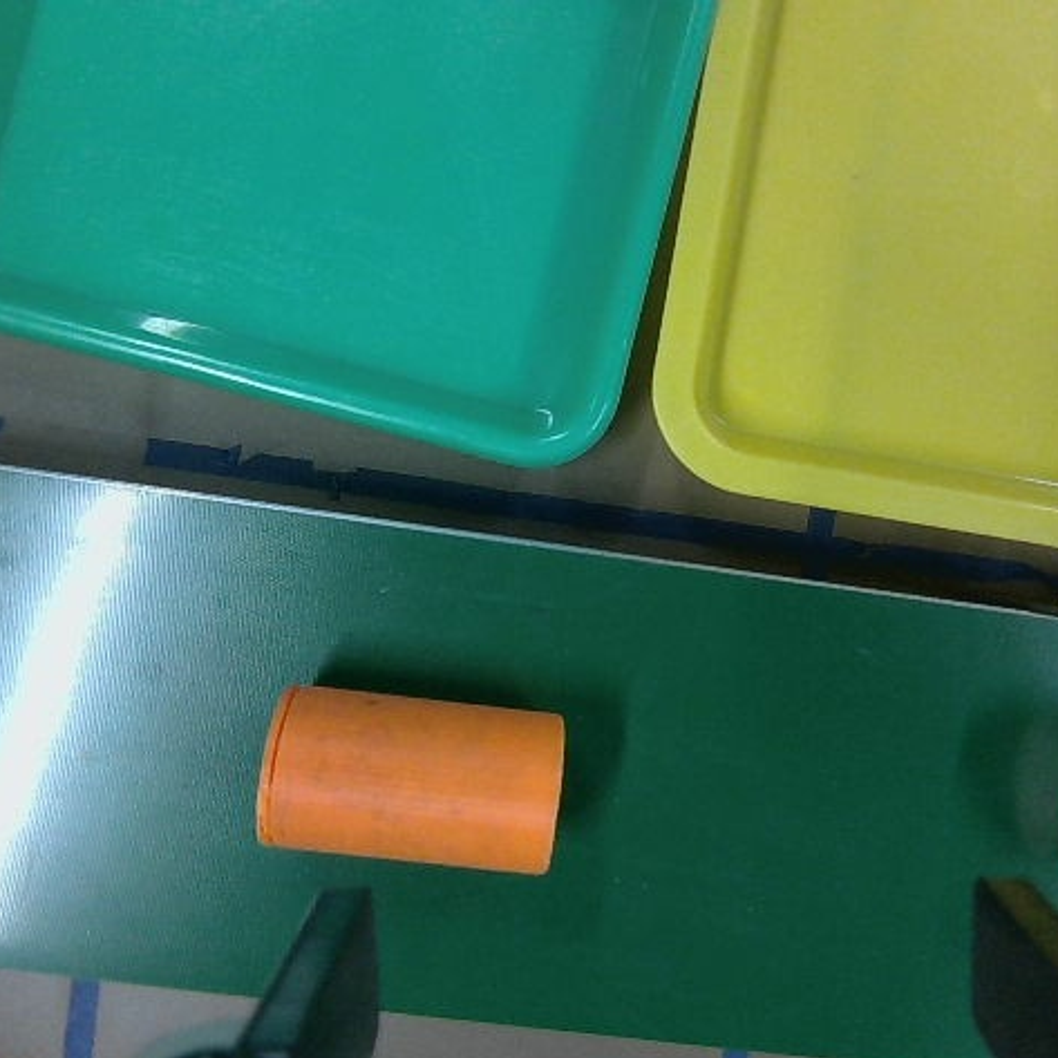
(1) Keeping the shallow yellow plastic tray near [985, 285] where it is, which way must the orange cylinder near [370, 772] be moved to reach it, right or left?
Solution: right
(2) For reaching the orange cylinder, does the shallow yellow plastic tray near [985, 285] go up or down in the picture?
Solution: down
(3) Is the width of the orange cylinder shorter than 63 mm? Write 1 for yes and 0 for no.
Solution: 1
